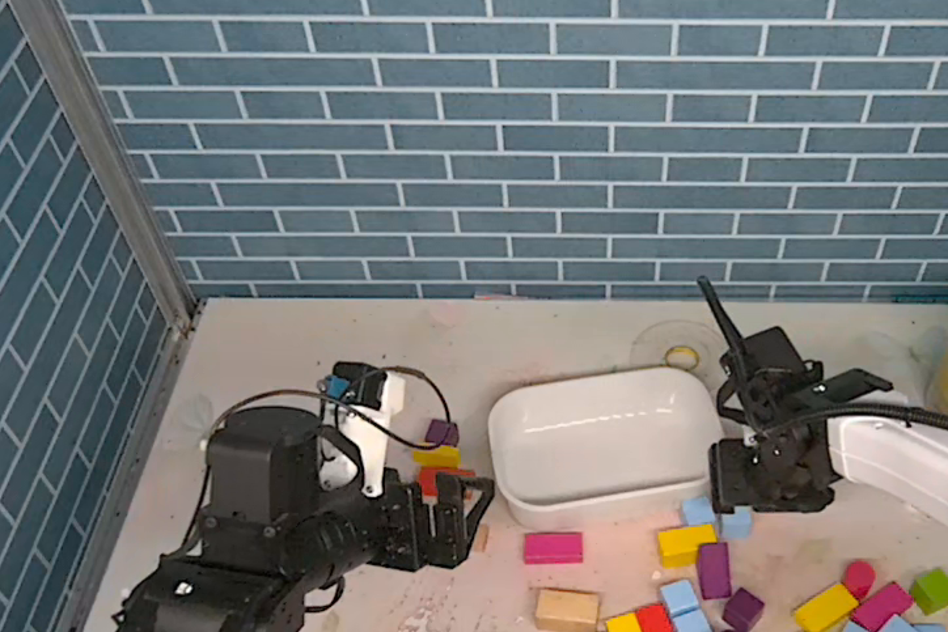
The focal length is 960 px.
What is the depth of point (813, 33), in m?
0.98
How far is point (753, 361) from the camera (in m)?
0.81
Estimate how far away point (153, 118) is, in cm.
105.8
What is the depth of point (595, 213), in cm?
116.3
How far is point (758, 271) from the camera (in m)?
1.24
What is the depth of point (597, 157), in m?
1.10
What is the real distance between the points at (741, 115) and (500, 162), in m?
0.28
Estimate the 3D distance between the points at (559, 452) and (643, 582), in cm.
18.8
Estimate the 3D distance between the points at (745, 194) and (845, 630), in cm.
50.8
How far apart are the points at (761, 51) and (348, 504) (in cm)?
64.2
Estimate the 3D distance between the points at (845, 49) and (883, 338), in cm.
37.5
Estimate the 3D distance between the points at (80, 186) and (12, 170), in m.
0.13
